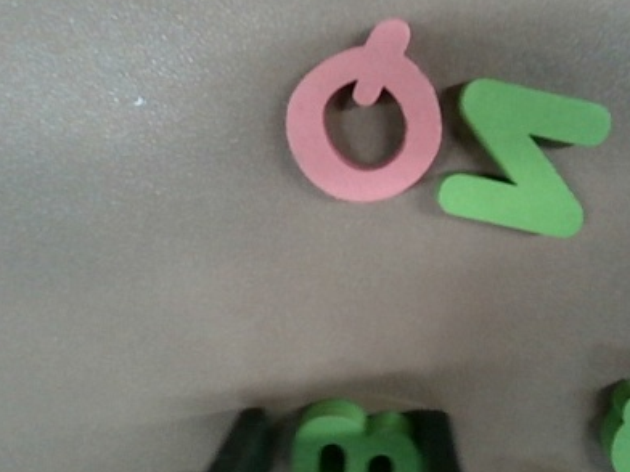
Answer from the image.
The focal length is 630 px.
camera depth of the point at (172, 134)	144 mm
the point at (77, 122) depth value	146 mm
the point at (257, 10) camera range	136 mm
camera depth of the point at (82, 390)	161 mm
